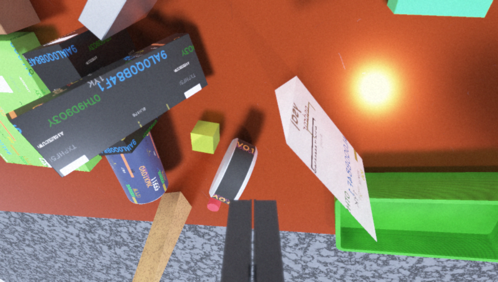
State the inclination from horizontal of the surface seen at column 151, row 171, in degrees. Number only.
66
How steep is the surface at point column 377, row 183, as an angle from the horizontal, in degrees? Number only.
90
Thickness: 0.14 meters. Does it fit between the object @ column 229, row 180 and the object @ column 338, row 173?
no
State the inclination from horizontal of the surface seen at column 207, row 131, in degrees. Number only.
90
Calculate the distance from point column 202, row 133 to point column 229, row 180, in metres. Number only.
0.08
